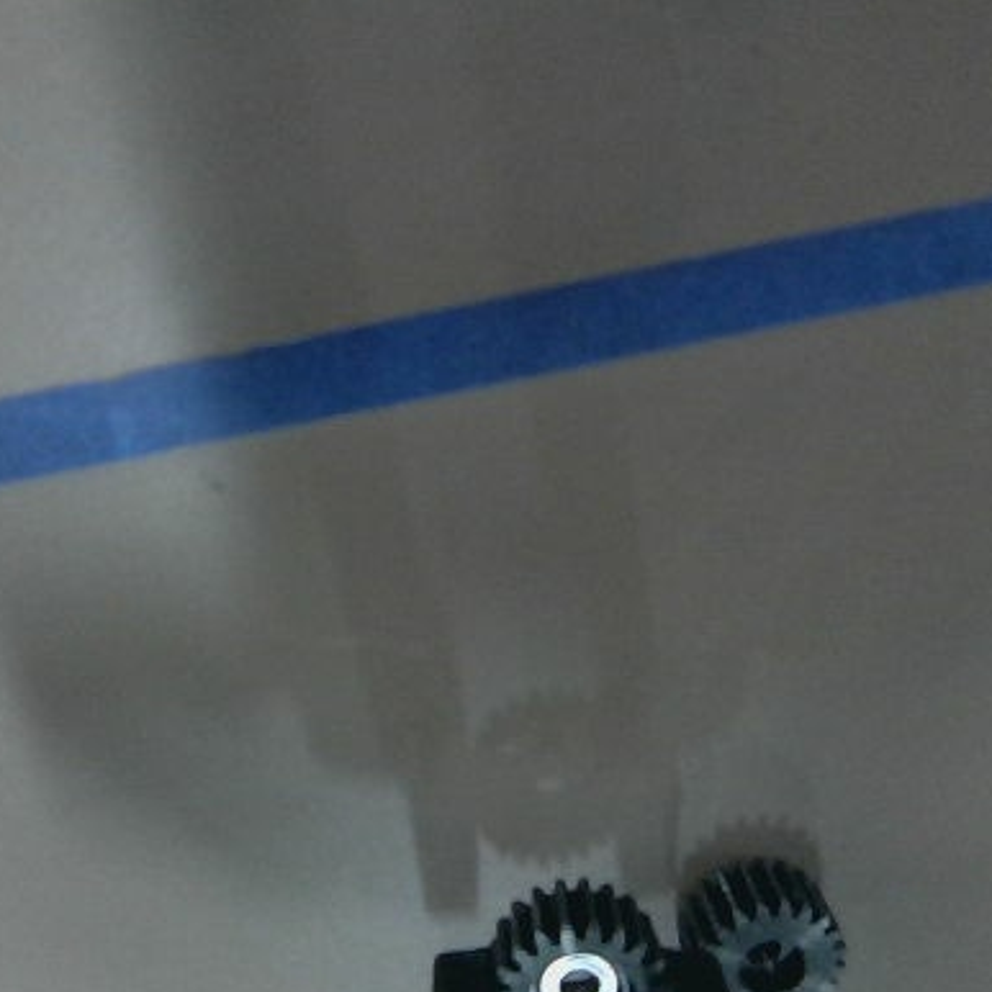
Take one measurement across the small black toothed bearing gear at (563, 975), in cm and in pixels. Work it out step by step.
Real span ≈ 1.9 cm
Opposite edges: (499, 975), (656, 975)
Span in pixels = 656 - 499 = 157 px
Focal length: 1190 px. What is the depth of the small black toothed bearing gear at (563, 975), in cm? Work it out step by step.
Distance from the camera = focal length · real span / span in pixels = 1190 · 1.9 / 157 = 14.4 cm
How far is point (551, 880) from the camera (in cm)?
16.9
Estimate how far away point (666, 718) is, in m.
0.16
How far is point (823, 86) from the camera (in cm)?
13.4
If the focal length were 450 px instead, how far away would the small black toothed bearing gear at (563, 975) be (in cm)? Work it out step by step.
Distance from the camera = focal length · real span / span in pixels = 450 · 1.9 / 157 = 5.4 cm
